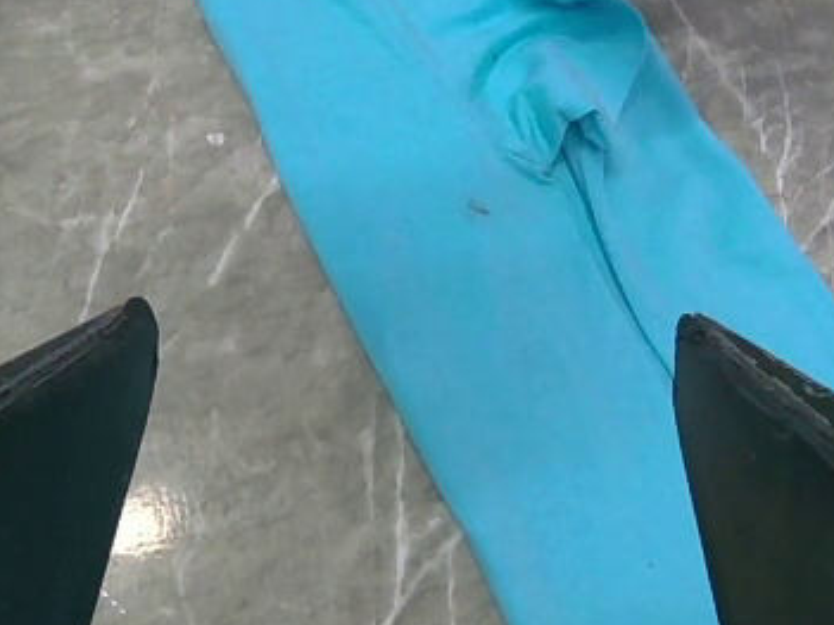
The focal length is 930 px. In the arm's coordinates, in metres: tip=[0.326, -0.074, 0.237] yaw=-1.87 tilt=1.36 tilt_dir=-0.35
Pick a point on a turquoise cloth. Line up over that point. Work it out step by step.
Turquoise cloth: at (516, 198)
Going straight down, the gripper lands at: (279, 534)
Error right in the picture ~ 0.090 m
Error up in the picture ~ 0.146 m
Picture right, in the arm's axes = (cos(yaw), sin(yaw)) = (cos(-1.87), sin(-1.87)) = (-0.295, -0.956)
Picture up, in the arm's axes = (-sin(yaw), cos(yaw)) = (0.956, -0.295)
Move = error right * picture right + error up * picture up = 0.090 * (-0.295, -0.956) + 0.146 * (0.956, -0.295) = (0.113, -0.129) m
Goal = tip + move = (0.326, -0.074) + (0.113, -0.129) = (0.439, -0.203) m
Distance to move = sqrt(0.113**2 + (-0.129)**2) = 0.171 m
Lined up before moving (within 0.02 m)? 0.171 >= 0.02, so no
